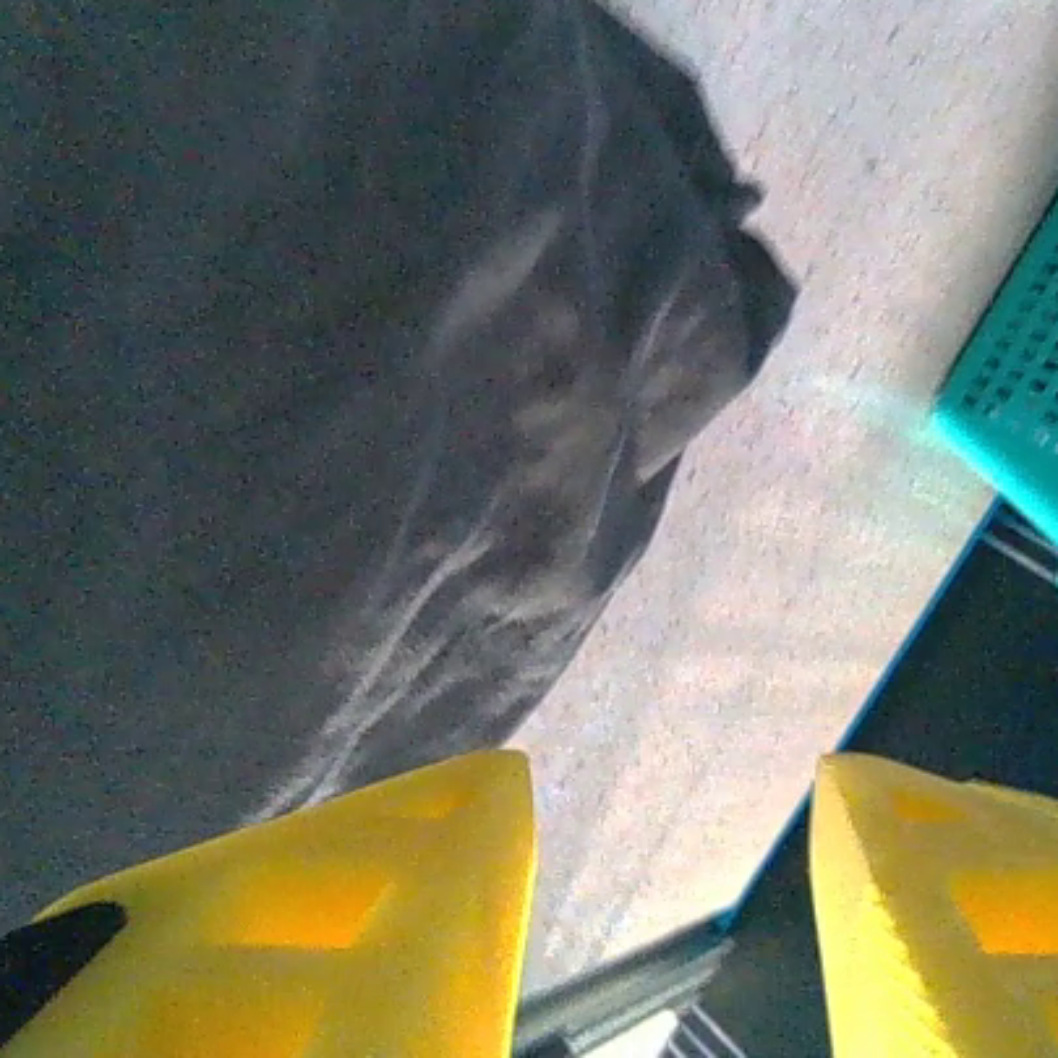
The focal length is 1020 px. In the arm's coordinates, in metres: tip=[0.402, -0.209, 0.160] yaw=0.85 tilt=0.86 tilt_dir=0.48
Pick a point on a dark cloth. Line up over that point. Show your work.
Dark cloth: pixel (301, 286)
Where the gripper would land: (125, 316)
Error right in the image ≈ 0.024 m
Error up in the image ≈ -0.003 m
Image right, in the arm's axes = (cos(yaw), sin(yaw)) = (cos(0.85), sin(0.85)) = (0.660, 0.751)
Image up, in the arm's axes = (-sin(yaw), cos(yaw)) = (-0.751, 0.660)
Move = error right × image right + error up × image up = 0.024 × (0.660, 0.751) + (-0.003) × (-0.751, 0.660) = (0.018, 0.016) m
Goal = tip + move = (0.402, -0.209) + (0.018, 0.016) = (0.420, -0.193) m
Length of the move = √(0.018² + 0.016²) = 0.024 m
Lined up to begin with (within 0.02 m)? 0.024 ≥ 0.02, so no
